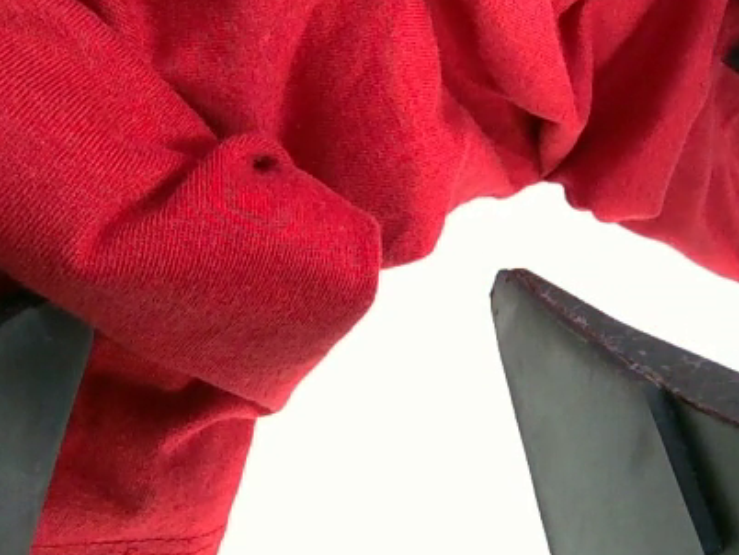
In this image, the dark red cloth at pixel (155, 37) sits on the gripper's left.
In the gripper's forward direction, the gap from the tips to the dark red cloth measures 0.7 inches.
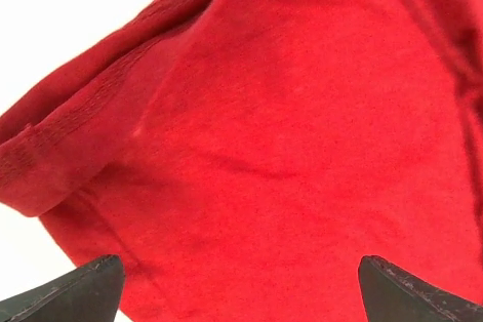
In this image, the dark red cloth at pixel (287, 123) sits on the gripper's right.
In the gripper's forward direction, the gap from the tips to the dark red cloth measures 3.3 inches.
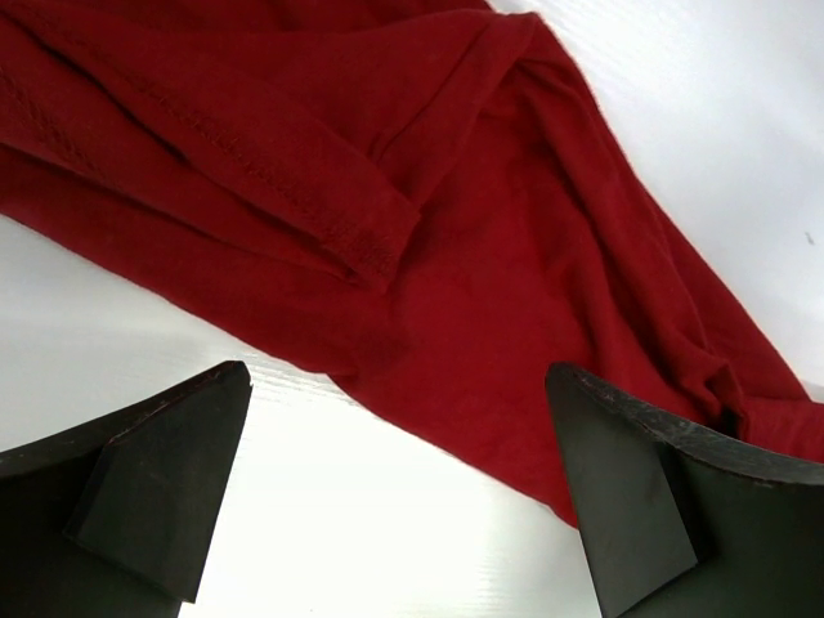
In the gripper's forward direction, the gap from the tips to the dark red cloth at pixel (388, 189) measures 1.9 inches.
